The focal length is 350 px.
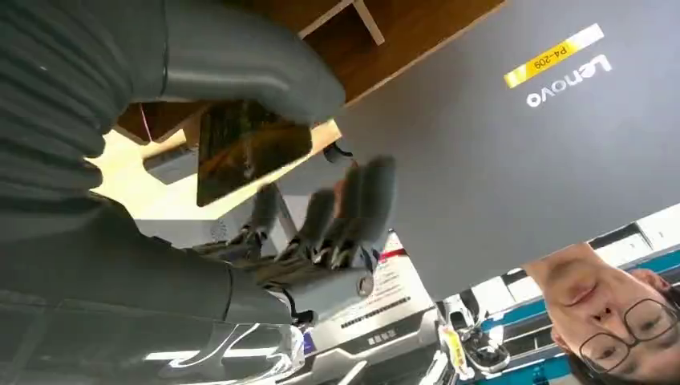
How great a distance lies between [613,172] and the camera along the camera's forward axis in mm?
268

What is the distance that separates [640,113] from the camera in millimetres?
259

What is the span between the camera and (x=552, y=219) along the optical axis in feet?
0.930

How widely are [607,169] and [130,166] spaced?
0.443m

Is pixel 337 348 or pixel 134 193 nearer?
pixel 134 193

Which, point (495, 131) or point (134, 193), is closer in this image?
point (495, 131)

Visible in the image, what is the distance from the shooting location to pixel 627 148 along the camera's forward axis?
0.865ft

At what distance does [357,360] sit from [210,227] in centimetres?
483.2

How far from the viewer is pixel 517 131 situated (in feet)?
0.935

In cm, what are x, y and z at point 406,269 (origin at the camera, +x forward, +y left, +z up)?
(555.4, -102.9, -118.6)

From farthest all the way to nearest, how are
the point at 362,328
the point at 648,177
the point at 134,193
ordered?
the point at 362,328
the point at 134,193
the point at 648,177

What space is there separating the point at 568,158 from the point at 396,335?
226.72 inches

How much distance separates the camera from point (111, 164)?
34.8cm

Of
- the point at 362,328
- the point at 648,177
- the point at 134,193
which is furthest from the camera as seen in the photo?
the point at 362,328

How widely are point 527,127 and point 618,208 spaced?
0.094 metres

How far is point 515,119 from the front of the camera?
0.284 metres

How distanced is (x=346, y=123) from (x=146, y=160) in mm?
218

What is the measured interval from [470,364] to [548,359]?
82.95 inches

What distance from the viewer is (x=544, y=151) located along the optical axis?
0.280m

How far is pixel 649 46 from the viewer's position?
25.4 cm

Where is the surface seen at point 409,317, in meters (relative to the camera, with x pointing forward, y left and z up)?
(5.486, -1.069, -1.924)

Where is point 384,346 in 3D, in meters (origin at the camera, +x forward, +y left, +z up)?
(5.527, -0.682, -2.403)

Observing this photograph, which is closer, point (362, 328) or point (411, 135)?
point (411, 135)
